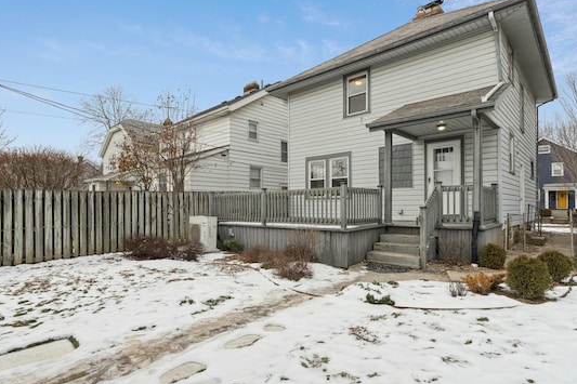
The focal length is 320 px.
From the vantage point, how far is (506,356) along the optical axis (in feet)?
9.49

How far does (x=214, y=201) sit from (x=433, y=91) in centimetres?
744

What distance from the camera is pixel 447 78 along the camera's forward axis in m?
9.14

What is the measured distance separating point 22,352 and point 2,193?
17.8 feet

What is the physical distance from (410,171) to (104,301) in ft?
27.9

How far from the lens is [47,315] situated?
384cm

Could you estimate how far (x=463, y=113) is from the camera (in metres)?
7.27

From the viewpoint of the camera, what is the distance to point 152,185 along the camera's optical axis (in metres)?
12.4

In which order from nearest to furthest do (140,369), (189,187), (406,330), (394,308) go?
(140,369)
(406,330)
(394,308)
(189,187)

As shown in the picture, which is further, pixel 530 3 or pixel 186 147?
pixel 186 147

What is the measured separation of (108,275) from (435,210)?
23.7ft

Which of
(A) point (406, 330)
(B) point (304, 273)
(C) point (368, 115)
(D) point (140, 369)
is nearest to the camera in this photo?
(D) point (140, 369)

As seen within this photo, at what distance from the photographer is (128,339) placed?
320 centimetres

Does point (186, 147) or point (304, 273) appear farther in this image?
point (186, 147)

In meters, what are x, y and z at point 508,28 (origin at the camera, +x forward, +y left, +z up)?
(8.84, -5.73, 4.28)

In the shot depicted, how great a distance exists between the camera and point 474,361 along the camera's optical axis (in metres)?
2.76

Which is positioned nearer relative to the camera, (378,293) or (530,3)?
(378,293)

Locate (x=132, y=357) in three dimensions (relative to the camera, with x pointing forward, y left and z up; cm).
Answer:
(281, 145, -154)

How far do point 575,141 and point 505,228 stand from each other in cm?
1479

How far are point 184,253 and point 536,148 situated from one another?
1584 centimetres

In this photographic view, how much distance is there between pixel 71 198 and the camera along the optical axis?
25.1 ft

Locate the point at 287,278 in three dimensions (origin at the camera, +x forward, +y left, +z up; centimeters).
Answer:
(605, 3, -167)

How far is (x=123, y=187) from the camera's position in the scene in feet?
65.9
